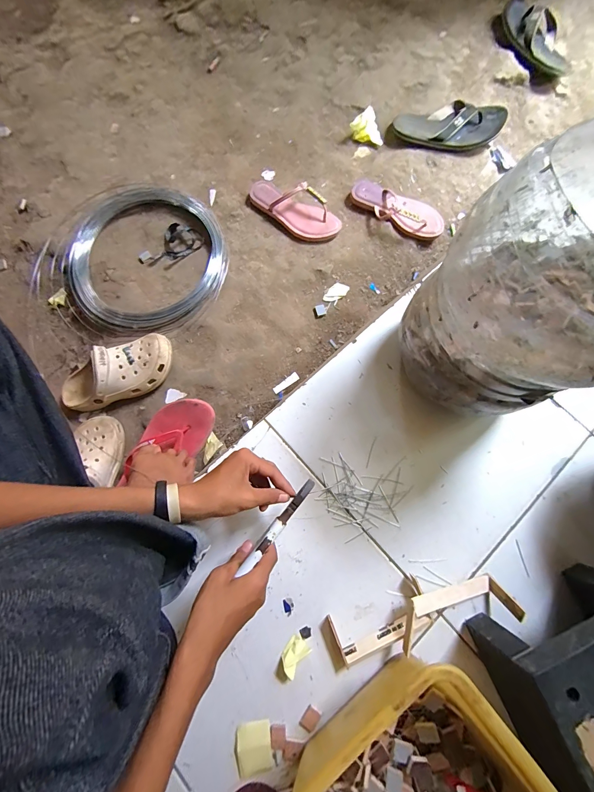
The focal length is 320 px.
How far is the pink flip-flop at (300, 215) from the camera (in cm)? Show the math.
Opposite edges: (261, 180), (335, 237)
Actual size ≈ 21.3 cm
Size in the image = √((335 − 261)² + (237 − 180)²) = 93 px
Depth = focal length × actual size / size in the image = 320 × 21.3 / 93 = 73.3 cm
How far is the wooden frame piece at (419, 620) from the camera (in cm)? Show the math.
Opposite edges: (335, 644), (514, 598)
Actual size ≈ 26.5 cm
Size in the image = √((514 − 335)² + (644 − 598)²) = 185 px
Depth = focal length × actual size / size in the image = 320 × 26.5 / 185 = 45.8 cm
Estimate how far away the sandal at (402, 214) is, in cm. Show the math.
Opposite edges: (349, 193), (443, 231)
Actual size ≈ 23.3 cm
Size in the image = √((443 − 349)² + (231 − 193)²) = 101 px
Depth = focal length × actual size / size in the image = 320 × 23.3 / 101 = 73.8 cm
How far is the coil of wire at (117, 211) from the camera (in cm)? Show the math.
Opposite edges: (61, 262), (228, 262)
Actual size ≈ 36.8 cm
Size in the image = 228 − 61 = 167 px
Depth = focal length × actual size / size in the image = 320 × 36.8 / 167 = 70.5 cm
